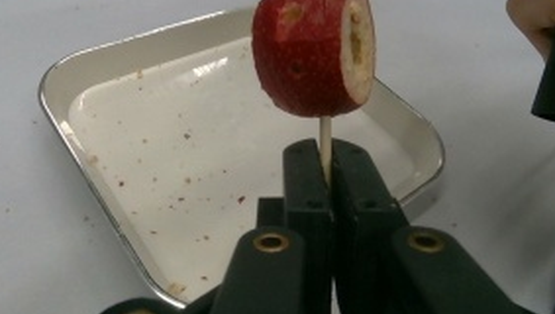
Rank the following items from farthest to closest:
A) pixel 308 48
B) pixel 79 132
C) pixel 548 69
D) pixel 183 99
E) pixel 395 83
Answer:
pixel 395 83, pixel 183 99, pixel 79 132, pixel 548 69, pixel 308 48

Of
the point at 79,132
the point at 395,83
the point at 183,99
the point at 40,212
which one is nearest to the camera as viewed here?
the point at 40,212

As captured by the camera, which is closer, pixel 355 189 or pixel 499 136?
pixel 355 189

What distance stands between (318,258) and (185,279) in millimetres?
95

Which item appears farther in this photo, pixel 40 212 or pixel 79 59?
pixel 79 59

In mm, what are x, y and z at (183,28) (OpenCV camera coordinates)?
(-52, -71, 234)

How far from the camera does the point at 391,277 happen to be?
0.231ft

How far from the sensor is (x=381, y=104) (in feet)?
0.744

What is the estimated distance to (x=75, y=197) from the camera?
176 mm

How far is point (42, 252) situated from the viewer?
0.159 metres

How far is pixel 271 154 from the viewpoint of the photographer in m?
0.204

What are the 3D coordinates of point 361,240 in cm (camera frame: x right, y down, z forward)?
(1.5, 1.5, 7.5)

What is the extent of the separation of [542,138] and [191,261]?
0.212 metres

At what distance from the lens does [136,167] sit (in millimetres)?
187

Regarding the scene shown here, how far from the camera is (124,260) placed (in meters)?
0.163

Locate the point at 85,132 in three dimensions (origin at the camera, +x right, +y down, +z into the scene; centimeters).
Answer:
(-8.9, -1.1, 19.6)

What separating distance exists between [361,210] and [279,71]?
0.100ft

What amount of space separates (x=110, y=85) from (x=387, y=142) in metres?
0.146

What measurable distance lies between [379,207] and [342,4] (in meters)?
0.037

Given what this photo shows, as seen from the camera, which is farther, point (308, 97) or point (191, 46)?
point (191, 46)

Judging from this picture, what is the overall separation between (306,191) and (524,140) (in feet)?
0.695

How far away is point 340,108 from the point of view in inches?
3.39

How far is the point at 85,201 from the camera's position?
0.176 m
